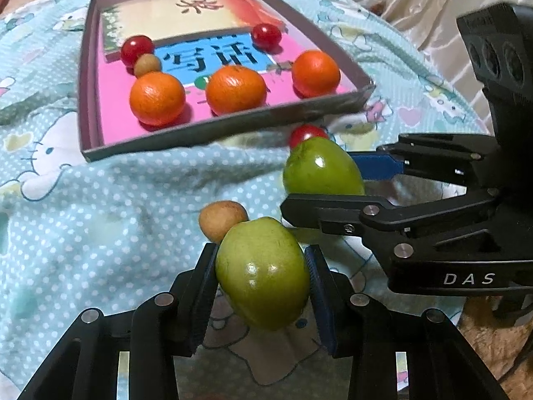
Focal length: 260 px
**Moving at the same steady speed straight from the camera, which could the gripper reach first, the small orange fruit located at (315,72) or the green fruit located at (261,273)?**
The green fruit.

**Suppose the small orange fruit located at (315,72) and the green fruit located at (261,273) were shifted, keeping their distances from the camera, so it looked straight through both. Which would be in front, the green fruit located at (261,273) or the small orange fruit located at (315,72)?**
The green fruit.

